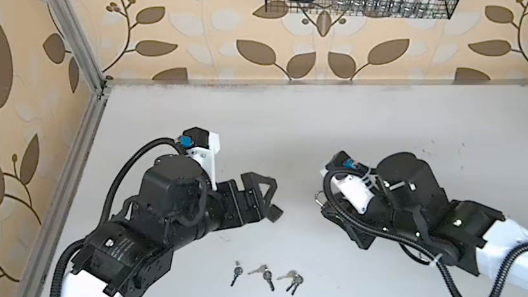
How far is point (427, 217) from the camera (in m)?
0.61
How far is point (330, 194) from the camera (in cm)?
59.0
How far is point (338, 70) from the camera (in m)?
1.24
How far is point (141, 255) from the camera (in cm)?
50.1
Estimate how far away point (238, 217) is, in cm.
63.2
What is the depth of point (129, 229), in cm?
55.4
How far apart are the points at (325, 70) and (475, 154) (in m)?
0.43
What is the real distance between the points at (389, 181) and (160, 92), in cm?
79.3
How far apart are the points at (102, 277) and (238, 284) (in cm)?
44.8
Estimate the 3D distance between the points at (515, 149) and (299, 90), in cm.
53.7
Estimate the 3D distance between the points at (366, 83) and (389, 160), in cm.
62.4
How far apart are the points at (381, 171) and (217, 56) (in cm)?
69.6
